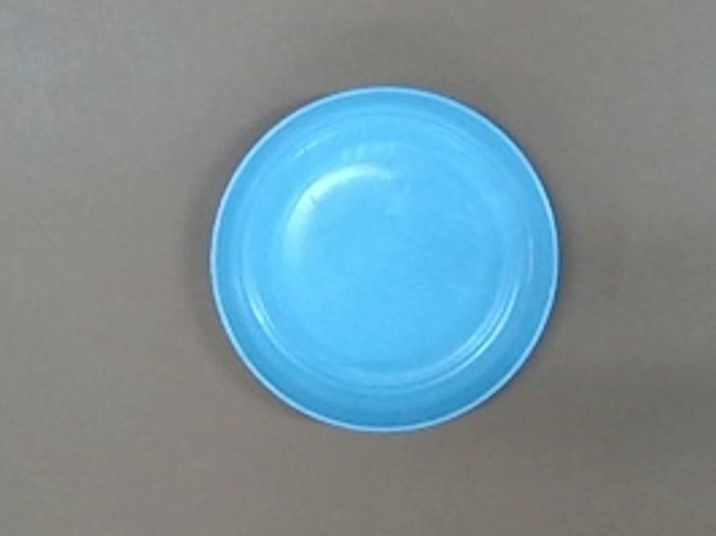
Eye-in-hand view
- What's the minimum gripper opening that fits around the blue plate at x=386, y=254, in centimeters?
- Looks like 19.8 cm.
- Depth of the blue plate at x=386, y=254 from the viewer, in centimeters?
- Maybe 61.9 cm.
